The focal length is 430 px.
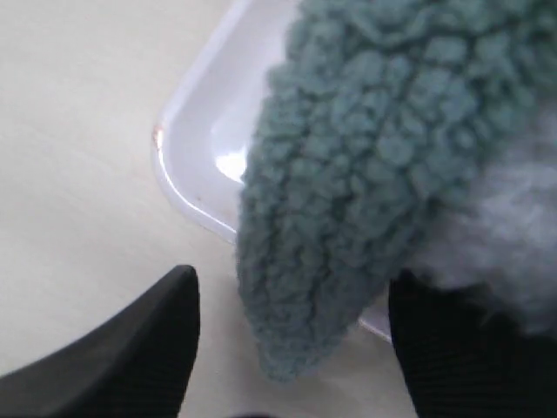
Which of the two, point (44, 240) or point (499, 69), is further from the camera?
point (44, 240)

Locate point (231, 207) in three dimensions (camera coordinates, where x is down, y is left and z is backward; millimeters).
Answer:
(6, 17, -156)

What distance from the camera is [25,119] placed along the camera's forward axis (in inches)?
6.61

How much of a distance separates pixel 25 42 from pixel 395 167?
0.173 m

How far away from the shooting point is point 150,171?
0.161m

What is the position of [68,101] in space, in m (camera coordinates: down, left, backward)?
(-0.035, 0.081, -0.168)

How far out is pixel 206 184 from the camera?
15.8 cm

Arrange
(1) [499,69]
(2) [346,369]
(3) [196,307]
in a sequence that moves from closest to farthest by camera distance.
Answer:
(1) [499,69]
(3) [196,307]
(2) [346,369]

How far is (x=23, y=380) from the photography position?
62 millimetres

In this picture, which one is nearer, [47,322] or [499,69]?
[499,69]

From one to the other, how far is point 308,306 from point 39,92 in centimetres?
14.3

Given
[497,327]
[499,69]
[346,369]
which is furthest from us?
[346,369]

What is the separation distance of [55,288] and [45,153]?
5.1 cm

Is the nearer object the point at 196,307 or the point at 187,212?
the point at 196,307

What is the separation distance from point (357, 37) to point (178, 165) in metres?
0.113

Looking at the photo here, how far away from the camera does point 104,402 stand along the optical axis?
61 mm

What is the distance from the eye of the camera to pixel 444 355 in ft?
0.281

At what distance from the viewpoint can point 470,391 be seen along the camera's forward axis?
7.4 centimetres

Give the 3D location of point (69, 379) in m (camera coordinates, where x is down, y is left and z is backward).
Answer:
(0.027, 0.030, -0.062)

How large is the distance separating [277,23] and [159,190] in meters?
0.078

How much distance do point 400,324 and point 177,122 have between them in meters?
0.105

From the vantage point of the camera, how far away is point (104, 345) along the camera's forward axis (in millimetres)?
75

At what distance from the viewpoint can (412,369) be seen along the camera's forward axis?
10.4 cm
